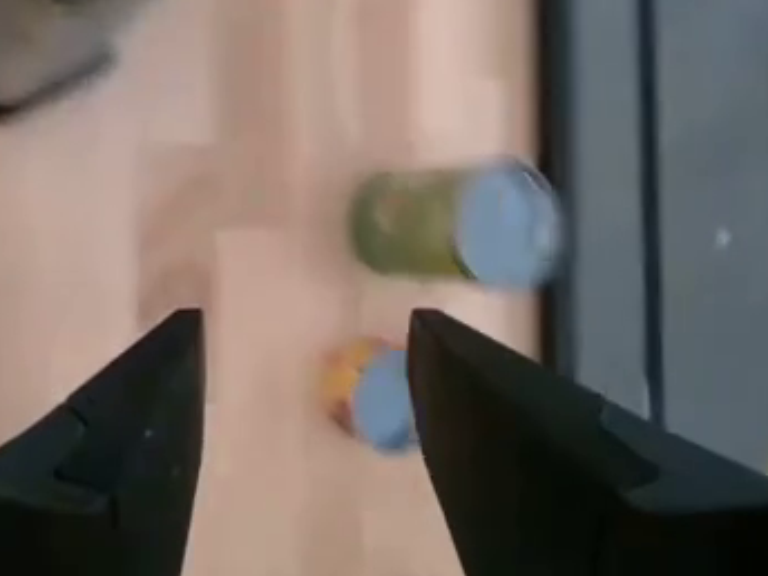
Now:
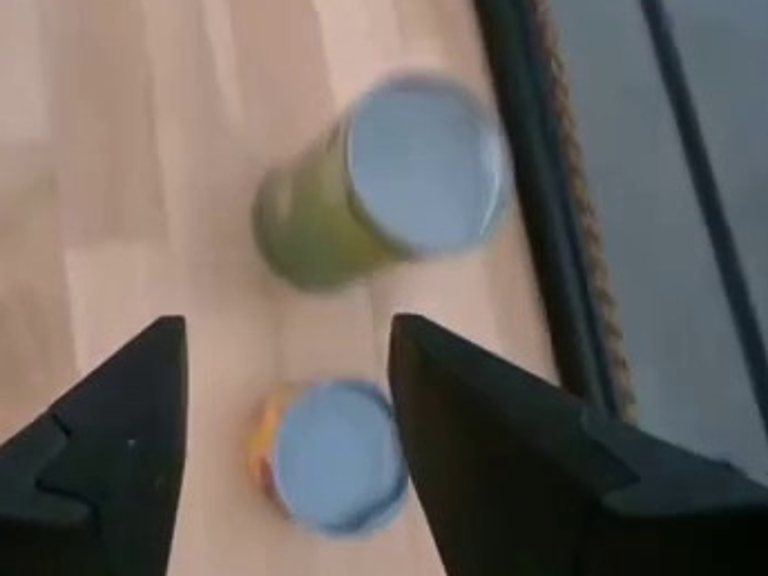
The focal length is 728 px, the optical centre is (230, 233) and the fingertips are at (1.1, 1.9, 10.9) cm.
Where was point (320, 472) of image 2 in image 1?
[383, 410]
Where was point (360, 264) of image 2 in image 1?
[431, 269]
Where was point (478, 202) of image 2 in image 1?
[525, 264]
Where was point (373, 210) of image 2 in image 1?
[468, 261]
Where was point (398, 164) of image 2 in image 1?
[488, 234]
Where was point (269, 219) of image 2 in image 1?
[366, 225]
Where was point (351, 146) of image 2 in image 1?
[462, 214]
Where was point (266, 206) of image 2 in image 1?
[364, 214]
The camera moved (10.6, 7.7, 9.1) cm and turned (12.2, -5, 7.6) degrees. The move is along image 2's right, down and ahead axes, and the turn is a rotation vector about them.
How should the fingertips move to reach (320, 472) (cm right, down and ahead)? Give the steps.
Match in image 1: (383, 410)
Lens distortion: small
With the camera's turn undone = (383, 410) rotated by (-12.2, 5, -7.6) degrees = (501, 563)
Disparity in x = 501 − 320 = 181 px
Pixels from centre = 501 − 230 = 271 px
Depth = (focal length × move right − pixels from centre × move ahead) ÷ disparity = (728 × 10.6 − 271 × 9.1) ÷ 181 = (7716.8 − 2466.1) ÷ 181 = 5250.7 ÷ 181 = 29.0 cm
Right of the camera = (x − centre x) × depth ÷ focal length = (320 − 230) × 29.0 ÷ 728 = 3.6 cm
Down from the camera = (y − centre y) × depth ÷ focal length = (472 − 233) × 29.0 ÷ 728 = 9.5 cm
Offset = (right, down, depth) − fingertips = (3.6, 9.5, 29.0) − (1.1, 1.9, 10.9) = (2.5, 7.6, 18.1) cm
Between the fingers? no
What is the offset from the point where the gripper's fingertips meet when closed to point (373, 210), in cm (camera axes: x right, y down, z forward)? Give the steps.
Match in image 1: (468, 261)
Lens distortion: small
With the camera's turn undone = (468, 261) rotated by (-12.2, 5, -7.6) degrees = (561, 385)
Disparity in x = 561 − 373 = 188 px
Pixels from centre = 561 − 230 = 331 px
Depth = (focal length × move right − pixels from centre × move ahead) ÷ disparity = (728 × 10.6 − 331 × 9.1) ÷ 188 = (7716.8 − 3012.1) ÷ 188 = 4704.7 ÷ 188 = 25.0 cm
Right of the camera = (x − centre x) × depth ÷ focal length = (373 − 230) × 25.0 ÷ 728 = 4.9 cm
Down from the camera = (y − centre y) × depth ÷ focal length = (210 − 233) × 25.0 ÷ 728 = -0.8 cm
Offset = (right, down, depth) − fingertips = (4.9, -0.8, 25.0) − (1.1, 1.9, 10.9) = (3.8, -2.7, 14.1) cm
Between the fingers? no
